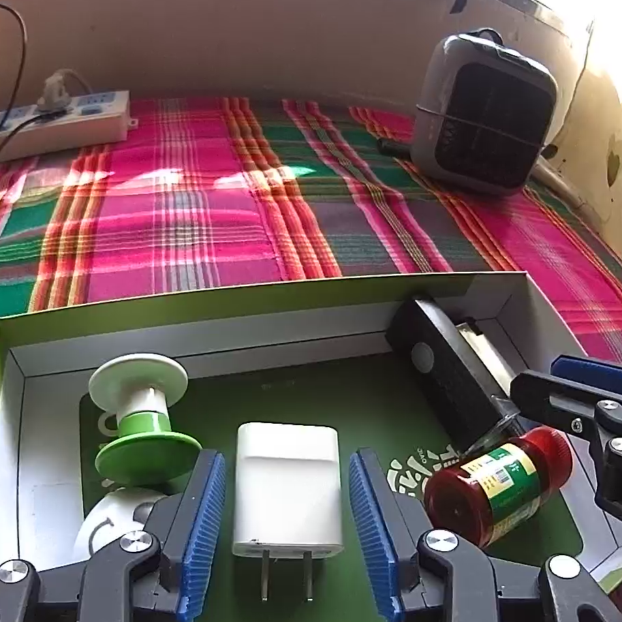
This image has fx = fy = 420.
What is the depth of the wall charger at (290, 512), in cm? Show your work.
Physical span ≈ 3.1 cm
Edge pixels: (233, 510), (341, 514)
Span in the image = sqrt((341 - 233)^2 + (514 - 510)^2) = 108 px
Distance from the camera = focal length * physical span / span in the image = 420 * 3.1 / 108 = 12.1 cm
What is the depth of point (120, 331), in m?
0.14
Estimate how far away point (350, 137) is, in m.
0.35
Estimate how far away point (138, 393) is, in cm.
12.6
